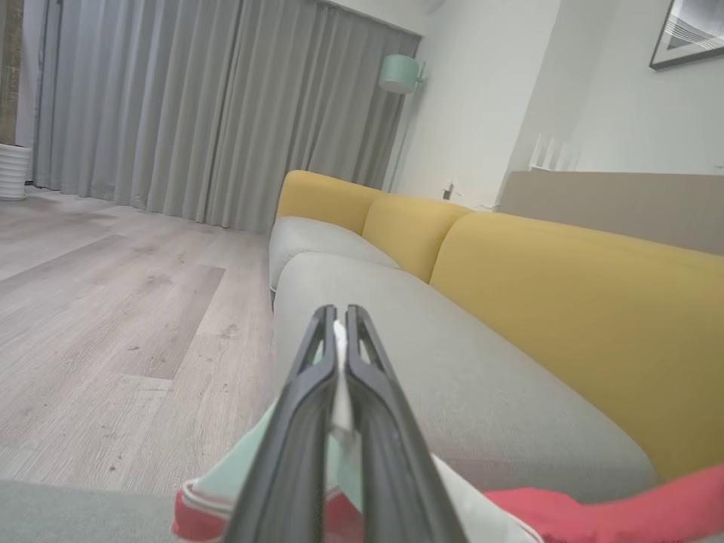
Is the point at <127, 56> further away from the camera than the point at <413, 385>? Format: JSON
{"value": true}
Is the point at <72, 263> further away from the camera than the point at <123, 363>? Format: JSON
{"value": true}
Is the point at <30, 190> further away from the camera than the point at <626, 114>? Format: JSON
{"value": true}
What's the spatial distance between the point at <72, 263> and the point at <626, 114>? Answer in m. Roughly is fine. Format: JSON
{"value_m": 2.5}
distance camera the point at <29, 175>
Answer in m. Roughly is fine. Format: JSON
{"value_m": 2.9}
